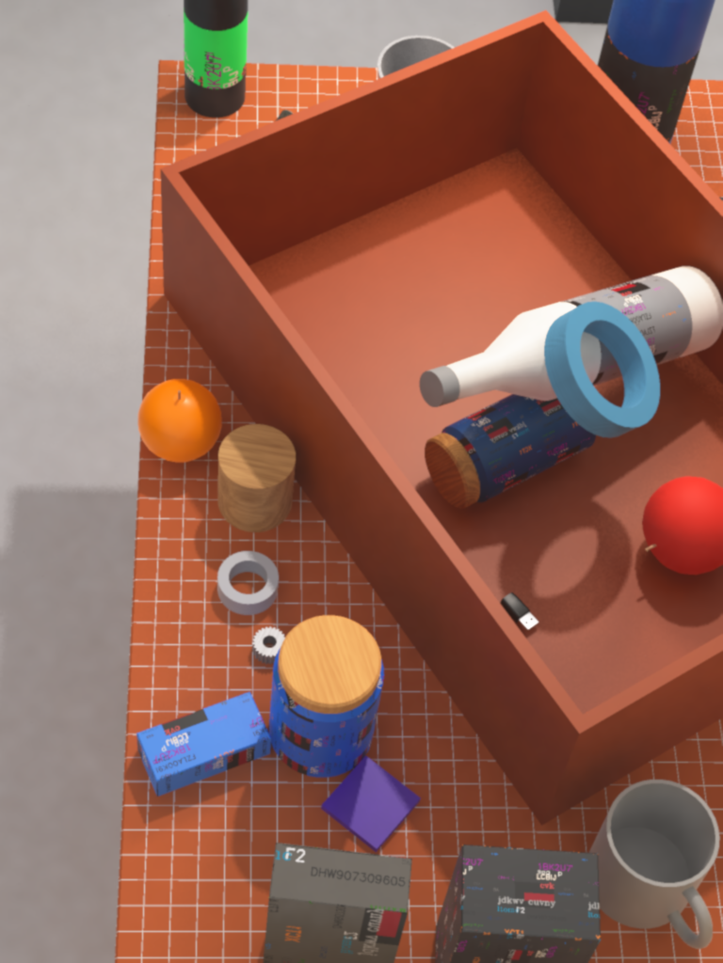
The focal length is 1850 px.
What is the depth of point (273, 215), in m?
1.676
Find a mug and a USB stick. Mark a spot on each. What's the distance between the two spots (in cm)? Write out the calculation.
Mug: pixel (659, 851), depth ≈ 143.3 cm
USB stick: pixel (519, 611), depth ≈ 152.7 cm
Difference across the image ≈ 20.5 cm
Depth difference = 152.7 − 143.3 = 9.4 cm
Total distance = √(difference across the image² + depth difference²) = √(20.5² + 9.4²) = 22.6 cm
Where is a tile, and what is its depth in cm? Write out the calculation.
Position in the image: (370, 803)
Edges: (343, 781), (398, 825)
Apparent span = √((398 − 343)² + (825 − 781)²) = 70 px
True span ≈ 5.5 cm
Distance from the camera = focal length × true span / apparent span = 1850 × 5.5 / 70 = 145.4 cm
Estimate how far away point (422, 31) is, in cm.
276.7
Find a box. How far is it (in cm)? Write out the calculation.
Position in the image: (203, 743)
Edges: (144, 766), (262, 721)
Apparent span = √((262 − 144)² + (766 − 721)²) = 126 px
True span ≈ 9.7 cm
Distance from the camera = focal length × true span / apparent span = 1850 × 9.7 / 126 = 142.4 cm
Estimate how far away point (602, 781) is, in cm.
144.0
